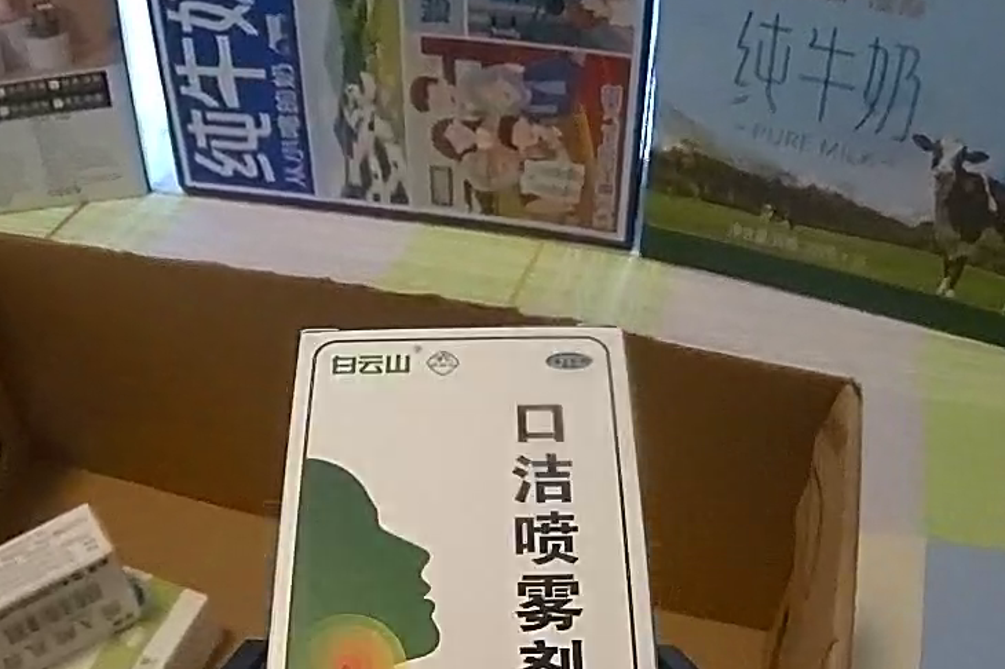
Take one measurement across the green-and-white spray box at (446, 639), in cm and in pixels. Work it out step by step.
Actual span ≈ 4.6 cm
Edge pixels: (271, 641), (653, 638)
Apparent span = √((653 - 271)² + (641 - 638)²) = 382 px
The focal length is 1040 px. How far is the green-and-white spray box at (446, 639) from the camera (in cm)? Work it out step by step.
Depth = focal length · actual span / apparent span = 1040 · 4.6 / 382 = 12.5 cm
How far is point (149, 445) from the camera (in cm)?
40.5
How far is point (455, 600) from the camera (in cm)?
12.3
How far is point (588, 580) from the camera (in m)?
0.123
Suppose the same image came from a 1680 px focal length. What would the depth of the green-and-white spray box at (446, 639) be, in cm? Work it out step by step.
Depth = focal length · actual span / apparent span = 1680 · 4.6 / 382 = 20.2 cm
